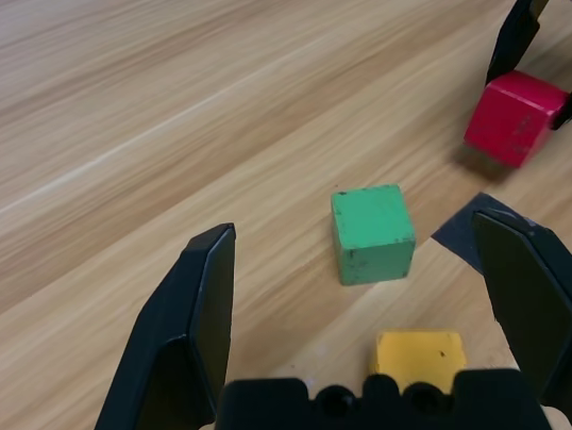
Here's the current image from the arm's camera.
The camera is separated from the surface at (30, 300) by twenty-six centimetres.
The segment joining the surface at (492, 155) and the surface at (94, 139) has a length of thirty centimetres.
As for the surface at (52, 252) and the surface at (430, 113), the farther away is the surface at (430, 113).
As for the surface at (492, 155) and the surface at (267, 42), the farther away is the surface at (267, 42).
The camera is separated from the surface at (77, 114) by thirty-seven centimetres.
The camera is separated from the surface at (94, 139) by thirty-five centimetres.
